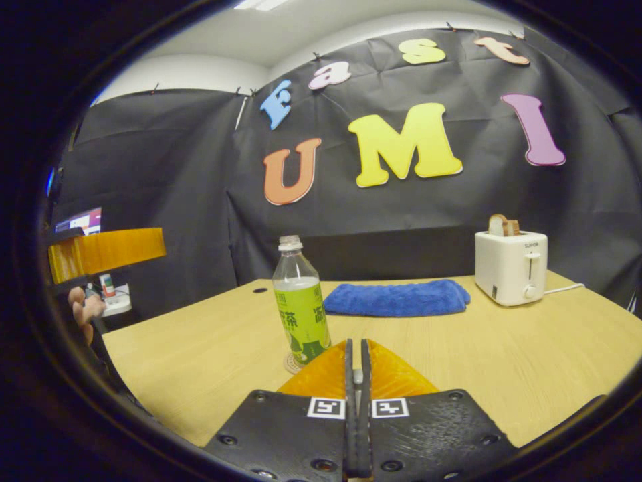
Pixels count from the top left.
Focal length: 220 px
i need the depth for the spot at <239, 223>
Reply in plain English.
The spot at <239, 223> sits 105.5 centimeters from the camera.
For the spot at <368, 256> and the spot at <204, 231>, which is farther from the camera? Reply in plain English.
In terms of distance to the camera, between the spot at <368, 256> and the spot at <204, 231> the larger belongs to the spot at <204, 231>.
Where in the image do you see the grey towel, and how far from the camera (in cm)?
No grey towel in view, so I can't say.
What's the depth to the folded blue towel at <397, 298>? Reply in plain English.
The depth at the folded blue towel at <397, 298> is 50.5 centimeters.
Locate the white toaster and estimate the distance from the camera (cm).
<511, 266>, 32.5 centimeters
